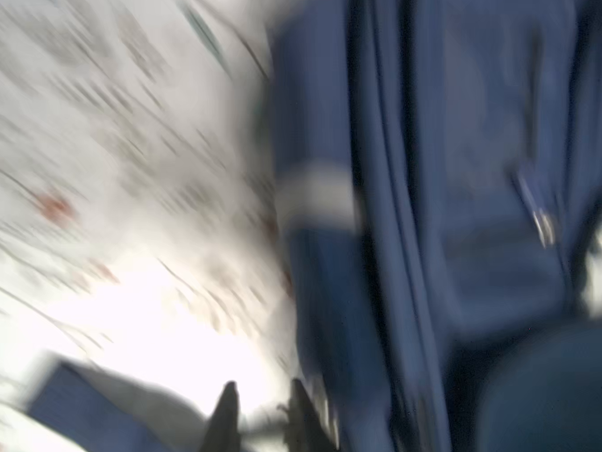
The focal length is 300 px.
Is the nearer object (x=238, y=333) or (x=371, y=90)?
(x=371, y=90)

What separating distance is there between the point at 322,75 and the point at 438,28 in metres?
0.074

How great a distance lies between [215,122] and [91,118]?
2.38 inches

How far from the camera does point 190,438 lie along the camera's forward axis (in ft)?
0.506

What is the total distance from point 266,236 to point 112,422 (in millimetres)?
116

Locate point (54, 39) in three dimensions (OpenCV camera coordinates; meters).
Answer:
(-0.115, -0.081, 0.125)

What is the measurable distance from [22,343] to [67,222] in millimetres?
55

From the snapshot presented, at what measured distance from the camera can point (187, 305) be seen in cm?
15.3

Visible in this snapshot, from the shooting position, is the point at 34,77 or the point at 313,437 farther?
the point at 34,77

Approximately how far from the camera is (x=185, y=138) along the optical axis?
0.497ft

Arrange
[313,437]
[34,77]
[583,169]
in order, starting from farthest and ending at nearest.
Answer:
[583,169] → [34,77] → [313,437]

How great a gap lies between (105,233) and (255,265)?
0.079 m

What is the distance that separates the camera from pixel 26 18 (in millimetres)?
120

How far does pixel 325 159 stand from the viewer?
0.121 metres

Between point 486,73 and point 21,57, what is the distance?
0.226m

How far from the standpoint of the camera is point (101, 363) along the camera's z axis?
5.32 inches

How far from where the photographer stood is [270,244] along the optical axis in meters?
0.173

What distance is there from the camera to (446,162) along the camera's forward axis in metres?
0.158

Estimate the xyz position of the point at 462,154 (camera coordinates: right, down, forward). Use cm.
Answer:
(8.0, -3.4, 16.3)

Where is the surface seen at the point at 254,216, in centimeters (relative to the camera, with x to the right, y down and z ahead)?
(-2.7, -0.5, 16.8)

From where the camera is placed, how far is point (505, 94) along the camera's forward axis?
17.4cm

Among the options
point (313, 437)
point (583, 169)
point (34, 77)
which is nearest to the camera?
point (313, 437)

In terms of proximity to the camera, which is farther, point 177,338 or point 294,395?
point 177,338
